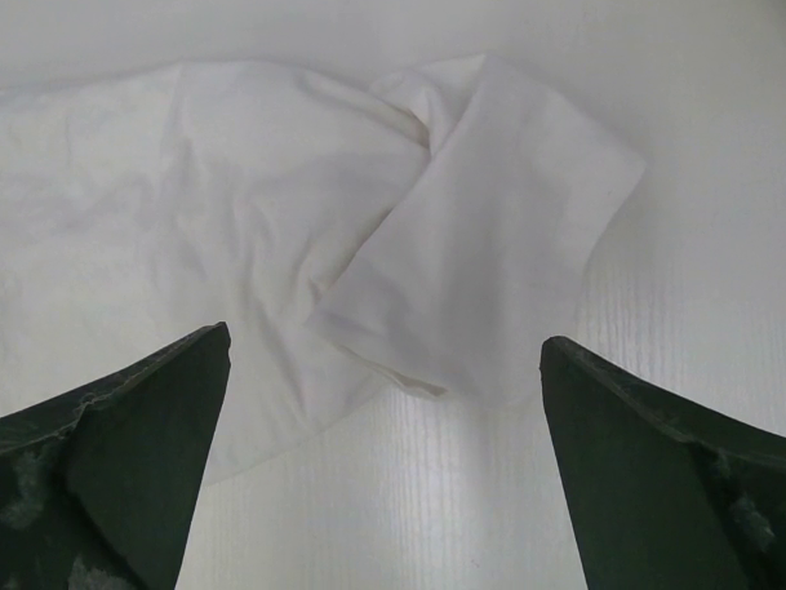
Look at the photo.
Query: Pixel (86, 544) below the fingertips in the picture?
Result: Yes.
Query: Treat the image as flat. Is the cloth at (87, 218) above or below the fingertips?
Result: The cloth at (87, 218) appears above the fingertips in the image.
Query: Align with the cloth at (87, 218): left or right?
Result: Left for the cloth at (87, 218).
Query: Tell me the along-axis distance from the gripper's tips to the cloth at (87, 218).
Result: 14.8 centimeters in the pointing direction.
